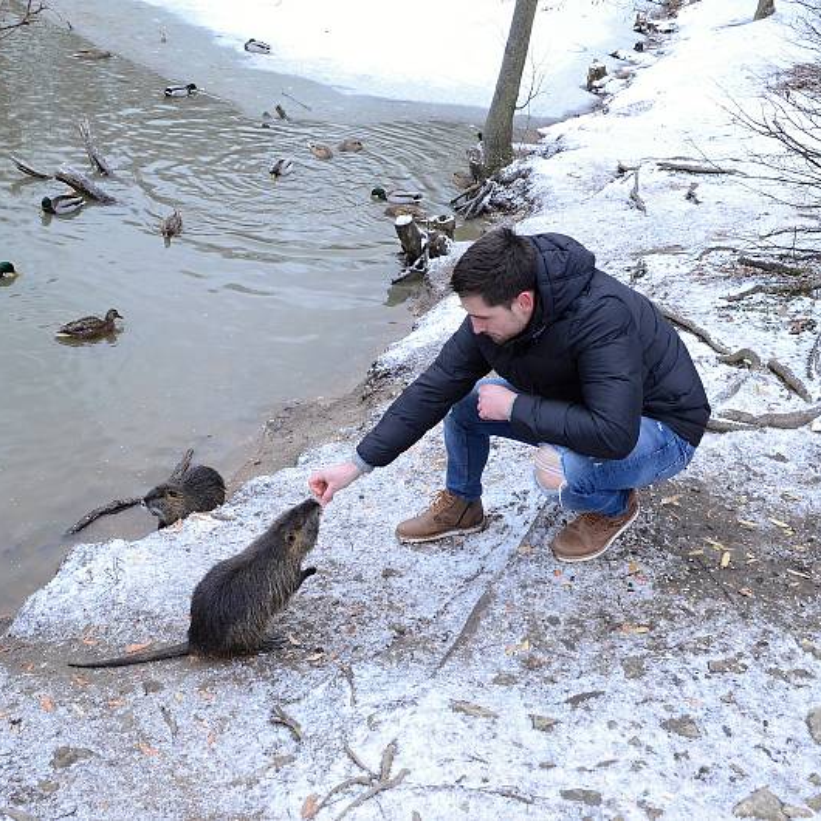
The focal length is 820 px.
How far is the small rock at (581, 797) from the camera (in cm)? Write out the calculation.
Edges: (561, 791), (601, 800)
Real span ≈ 13.9 cm
Span in the image = sqrt((601 - 561)^2 + (800 - 791)^2) = 41 px
Depth = focal length * real span / span in the image = 820 * 13.9 / 41 = 278.0 cm
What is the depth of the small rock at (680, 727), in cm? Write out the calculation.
Edges: (661, 723), (699, 734)
Real span ≈ 14.5 cm
Span in the image = sqrt((699 - 661)^2 + (734 - 723)^2) = 40 px
Depth = focal length * real span / span in the image = 820 * 14.5 / 40 = 297.2 cm
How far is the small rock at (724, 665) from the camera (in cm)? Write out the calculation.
Edges: (707, 667), (746, 665)
Real span ≈ 15.7 cm
Span in the image = sqrt((746 - 707)^2 + (667 - 665)^2) = 39 px
Depth = focal length * real span / span in the image = 820 * 15.7 / 39 = 330.1 cm
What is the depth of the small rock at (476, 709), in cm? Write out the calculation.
Edges: (451, 703), (497, 716)
Real span ≈ 18.4 cm
Span in the image = sqrt((497 - 451)^2 + (716 - 703)^2) = 48 px
Depth = focal length * real span / span in the image = 820 * 18.4 / 48 = 314.3 cm
